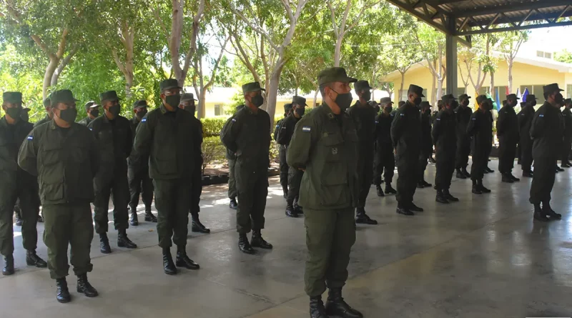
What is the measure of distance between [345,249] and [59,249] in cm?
250

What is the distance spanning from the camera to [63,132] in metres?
4.60

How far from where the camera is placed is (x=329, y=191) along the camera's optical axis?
3955mm

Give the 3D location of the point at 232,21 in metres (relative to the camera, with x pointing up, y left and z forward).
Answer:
(4.83, 1.89, 18.09)

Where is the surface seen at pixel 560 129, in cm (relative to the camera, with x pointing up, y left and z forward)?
(40, -377, 711)

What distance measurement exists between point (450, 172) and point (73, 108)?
21.4 feet

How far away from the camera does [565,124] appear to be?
931cm

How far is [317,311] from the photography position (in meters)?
3.98

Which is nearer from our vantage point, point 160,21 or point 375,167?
point 375,167

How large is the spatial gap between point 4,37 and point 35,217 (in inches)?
344

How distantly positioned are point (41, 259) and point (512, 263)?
5008mm

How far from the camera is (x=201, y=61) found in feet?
76.2

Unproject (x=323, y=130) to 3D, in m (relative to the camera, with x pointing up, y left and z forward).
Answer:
(0.22, -0.29, 4.02)

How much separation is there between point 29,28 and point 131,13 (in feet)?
7.77

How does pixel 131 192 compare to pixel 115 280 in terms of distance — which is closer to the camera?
pixel 115 280

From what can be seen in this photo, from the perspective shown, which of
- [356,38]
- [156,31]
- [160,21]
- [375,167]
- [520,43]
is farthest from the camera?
[520,43]

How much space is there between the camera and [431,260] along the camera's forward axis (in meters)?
5.54

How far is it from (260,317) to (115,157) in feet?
10.4

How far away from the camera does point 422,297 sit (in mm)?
4422

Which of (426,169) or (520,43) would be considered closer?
(426,169)

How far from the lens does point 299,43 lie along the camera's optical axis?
58.4 feet

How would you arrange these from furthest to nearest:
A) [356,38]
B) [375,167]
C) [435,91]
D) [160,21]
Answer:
[435,91]
[356,38]
[160,21]
[375,167]

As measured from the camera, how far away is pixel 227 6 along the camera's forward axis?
16.6 metres
